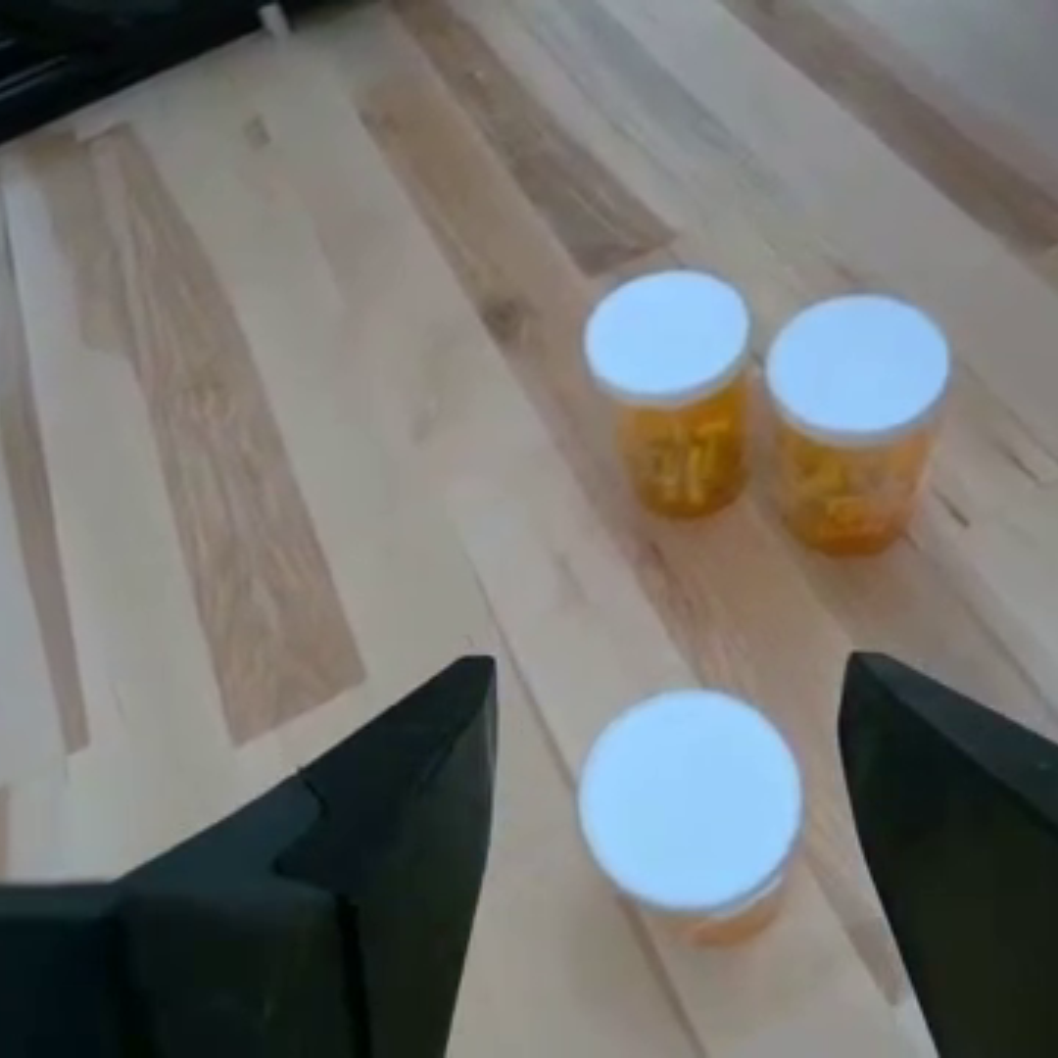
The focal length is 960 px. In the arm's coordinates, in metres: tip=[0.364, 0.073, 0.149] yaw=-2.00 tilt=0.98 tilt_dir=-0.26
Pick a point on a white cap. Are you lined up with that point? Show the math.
White cap: pixel (692, 797)
Spot straight below the gripper: (758, 899)
Error right in the picture ≈ -0.011 m
Error up in the picture ≈ 0.020 m
Picture right, in the arm's axes = (cos(yaw), sin(yaw)) = (cos(-2.00), sin(-2.00)) = (-0.416, -0.909)
Picture up, in the arm's axes = (-sin(yaw), cos(yaw)) = (0.909, -0.416)
Move = error right · picture right + error up · picture up = -0.011 · (-0.416, -0.909) + 0.020 · (0.909, -0.416) = (0.023, 0.002) m
Target = tip + move = (0.364, 0.073) + (0.023, 0.002) = (0.387, 0.075) m
Distance to move = √(0.023² + 0.002²) = 0.023 m
Lined up (within 0.02 m)? 0.023 ≥ 0.02, so no
